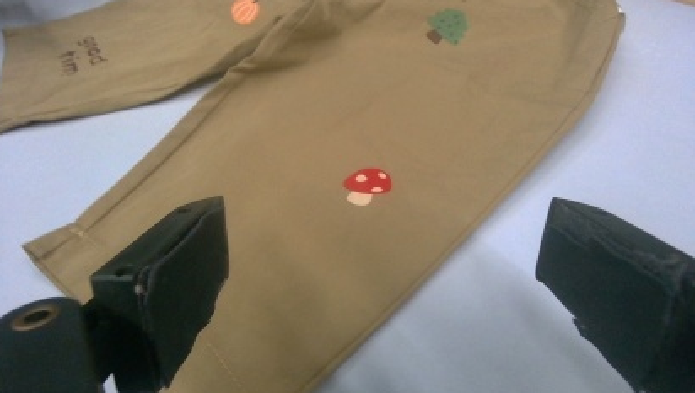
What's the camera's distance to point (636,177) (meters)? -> 0.187 m.
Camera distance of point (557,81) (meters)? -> 0.229 m.
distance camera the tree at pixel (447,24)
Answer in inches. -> 10.7 in.
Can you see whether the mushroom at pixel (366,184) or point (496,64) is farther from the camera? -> Point (496,64).
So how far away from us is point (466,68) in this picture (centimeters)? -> 24.2 cm.
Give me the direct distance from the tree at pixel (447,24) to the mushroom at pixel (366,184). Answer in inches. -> 6.4 in.
